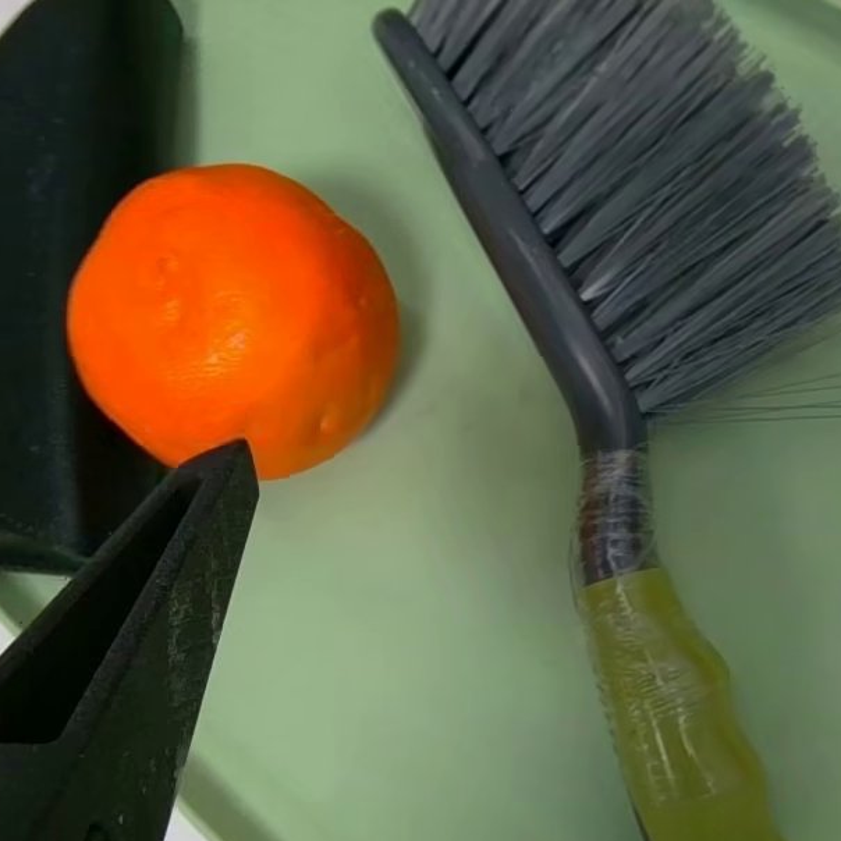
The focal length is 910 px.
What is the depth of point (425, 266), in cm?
25.5
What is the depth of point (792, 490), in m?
0.22
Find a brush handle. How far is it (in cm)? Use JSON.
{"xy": [680, 696], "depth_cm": 19.1}
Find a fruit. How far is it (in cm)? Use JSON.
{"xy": [233, 313], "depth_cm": 18.7}
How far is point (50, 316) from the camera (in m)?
0.23
